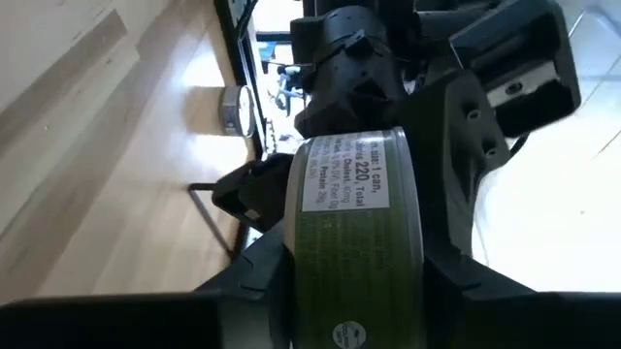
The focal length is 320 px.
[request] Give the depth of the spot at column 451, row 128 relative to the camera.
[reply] 12.7 centimetres.
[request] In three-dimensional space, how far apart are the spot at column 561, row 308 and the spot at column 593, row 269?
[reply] 349.2 centimetres.
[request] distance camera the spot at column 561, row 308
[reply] 3.8 centimetres.
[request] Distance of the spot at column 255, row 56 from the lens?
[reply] 59.0 centimetres.
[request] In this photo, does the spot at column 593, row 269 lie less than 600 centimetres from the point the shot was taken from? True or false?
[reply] True.
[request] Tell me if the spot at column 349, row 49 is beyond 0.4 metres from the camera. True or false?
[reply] False.
